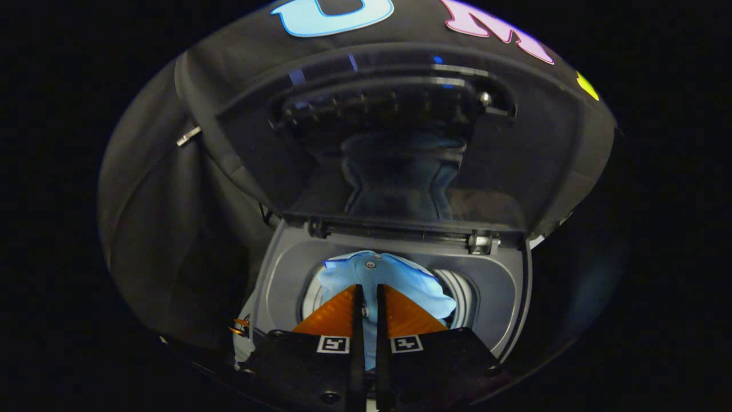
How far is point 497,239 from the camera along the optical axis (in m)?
0.197

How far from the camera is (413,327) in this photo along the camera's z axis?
82 mm

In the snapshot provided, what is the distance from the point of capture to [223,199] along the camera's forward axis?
0.639 meters

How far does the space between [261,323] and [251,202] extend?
81.6 centimetres

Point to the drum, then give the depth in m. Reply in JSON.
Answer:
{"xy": [461, 289], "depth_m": 0.246}

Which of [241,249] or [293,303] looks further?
[241,249]

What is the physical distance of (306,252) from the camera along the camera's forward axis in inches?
11.42

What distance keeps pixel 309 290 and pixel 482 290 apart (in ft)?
0.940

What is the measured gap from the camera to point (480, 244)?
0.666 feet

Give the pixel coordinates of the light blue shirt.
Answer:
(380,280)

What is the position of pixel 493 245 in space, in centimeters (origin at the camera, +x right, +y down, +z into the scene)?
(15.5, 4.6, 19.7)

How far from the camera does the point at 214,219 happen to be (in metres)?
0.605

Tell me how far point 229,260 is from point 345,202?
898 mm

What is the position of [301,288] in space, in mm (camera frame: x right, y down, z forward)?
(-122, 153, 291)

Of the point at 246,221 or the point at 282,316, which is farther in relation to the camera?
the point at 246,221

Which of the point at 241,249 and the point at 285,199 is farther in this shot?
the point at 241,249

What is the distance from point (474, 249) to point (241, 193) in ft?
3.065

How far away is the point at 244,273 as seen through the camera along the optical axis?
85.4 cm

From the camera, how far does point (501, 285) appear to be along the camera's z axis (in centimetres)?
18.2

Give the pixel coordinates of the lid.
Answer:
(388, 143)
